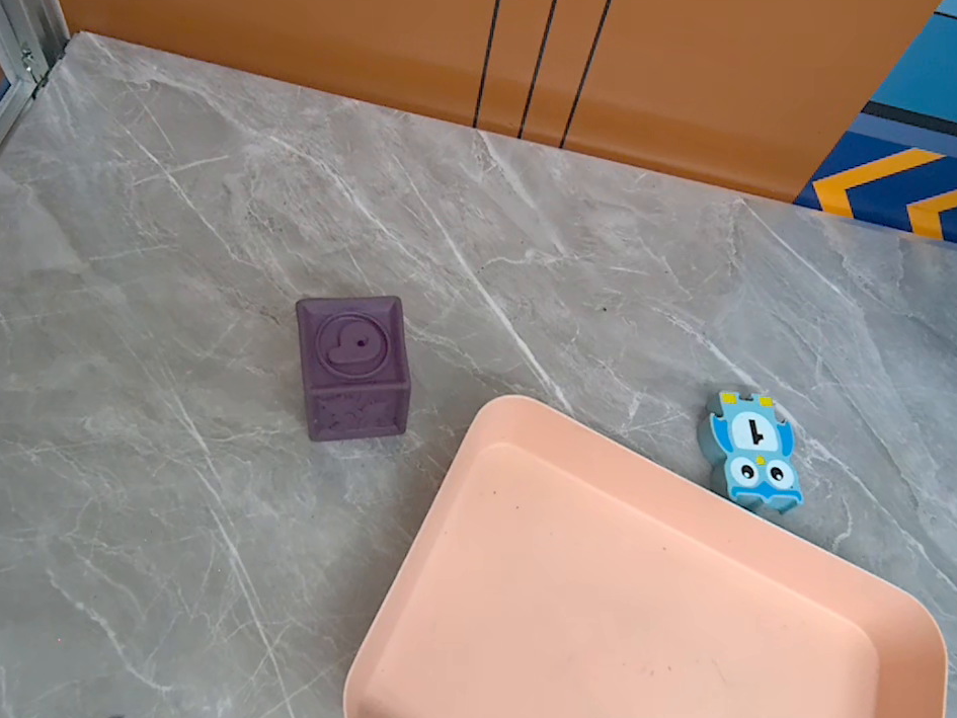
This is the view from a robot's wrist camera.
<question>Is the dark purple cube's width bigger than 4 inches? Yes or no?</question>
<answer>no</answer>
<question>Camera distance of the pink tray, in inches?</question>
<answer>14.0 inches</answer>
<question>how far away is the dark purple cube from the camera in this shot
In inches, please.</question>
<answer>14.1 inches</answer>
